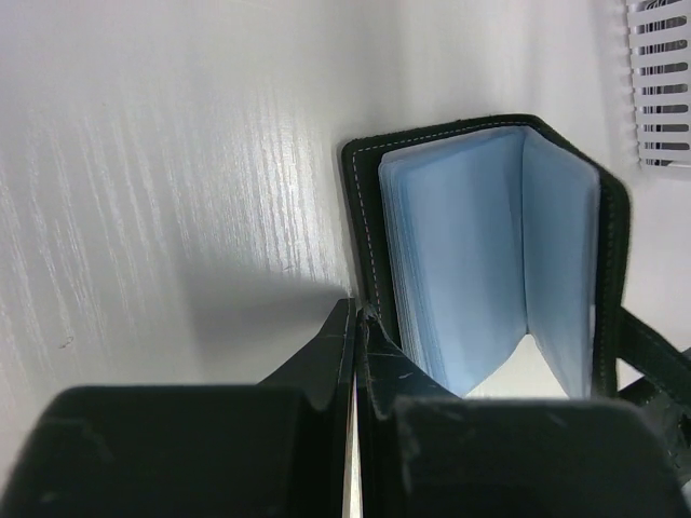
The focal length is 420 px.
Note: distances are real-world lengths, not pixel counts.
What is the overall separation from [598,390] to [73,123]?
16.6 centimetres

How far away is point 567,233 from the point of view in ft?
0.433

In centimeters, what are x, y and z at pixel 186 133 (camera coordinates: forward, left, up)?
(11.3, 4.4, 3.4)

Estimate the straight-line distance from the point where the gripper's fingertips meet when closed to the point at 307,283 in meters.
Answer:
0.021

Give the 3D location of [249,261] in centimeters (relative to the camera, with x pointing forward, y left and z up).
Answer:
(12.9, 3.1, -0.1)

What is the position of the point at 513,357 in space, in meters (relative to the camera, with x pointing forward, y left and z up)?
(0.206, -0.080, -0.048)

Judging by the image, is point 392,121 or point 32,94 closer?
point 32,94

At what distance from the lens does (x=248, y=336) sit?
134 mm

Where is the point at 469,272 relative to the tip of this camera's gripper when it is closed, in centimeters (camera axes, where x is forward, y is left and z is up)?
(0.7, -4.3, 1.4)

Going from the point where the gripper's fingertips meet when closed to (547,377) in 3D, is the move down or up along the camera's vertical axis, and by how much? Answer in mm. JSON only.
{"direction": "down", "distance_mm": 44}

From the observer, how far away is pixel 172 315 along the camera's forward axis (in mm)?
120

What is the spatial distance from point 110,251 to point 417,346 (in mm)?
103

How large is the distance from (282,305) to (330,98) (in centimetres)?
6.8

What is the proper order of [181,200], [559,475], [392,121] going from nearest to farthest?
[559,475] → [181,200] → [392,121]

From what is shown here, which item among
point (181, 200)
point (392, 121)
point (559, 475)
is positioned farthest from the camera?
point (392, 121)

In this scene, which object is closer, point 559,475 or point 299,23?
point 559,475

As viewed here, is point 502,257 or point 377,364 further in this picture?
point 502,257

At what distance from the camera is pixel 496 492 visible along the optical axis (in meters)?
0.029

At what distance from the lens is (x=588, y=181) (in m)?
0.117

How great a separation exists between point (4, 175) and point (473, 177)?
0.133m

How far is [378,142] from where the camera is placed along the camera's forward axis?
0.140 m

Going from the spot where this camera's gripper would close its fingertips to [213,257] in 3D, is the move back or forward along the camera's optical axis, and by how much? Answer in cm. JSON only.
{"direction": "back", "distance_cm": 2.6}

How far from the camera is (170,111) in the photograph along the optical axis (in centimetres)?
11.0

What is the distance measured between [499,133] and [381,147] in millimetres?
47

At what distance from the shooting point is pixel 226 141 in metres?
0.118

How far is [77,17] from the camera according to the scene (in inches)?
3.78

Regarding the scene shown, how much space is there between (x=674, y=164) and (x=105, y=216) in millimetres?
256
